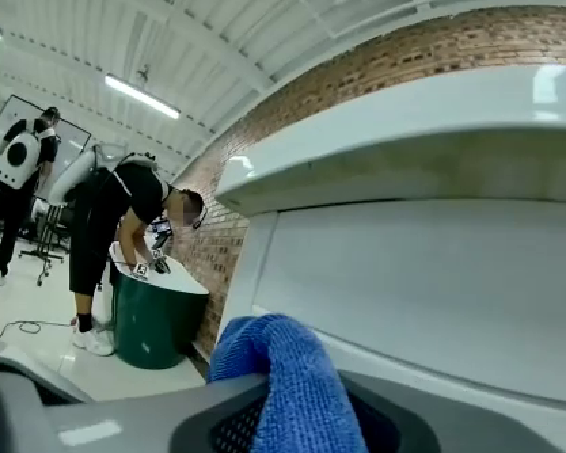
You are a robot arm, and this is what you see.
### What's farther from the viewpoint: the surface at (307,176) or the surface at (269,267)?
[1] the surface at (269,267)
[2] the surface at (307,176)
[1] the surface at (269,267)

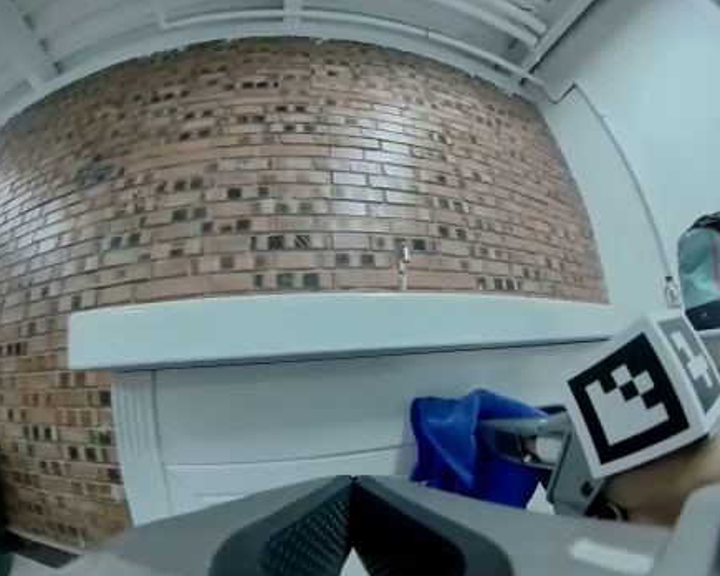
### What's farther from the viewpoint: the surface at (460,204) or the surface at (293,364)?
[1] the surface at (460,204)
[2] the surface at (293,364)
[1] the surface at (460,204)

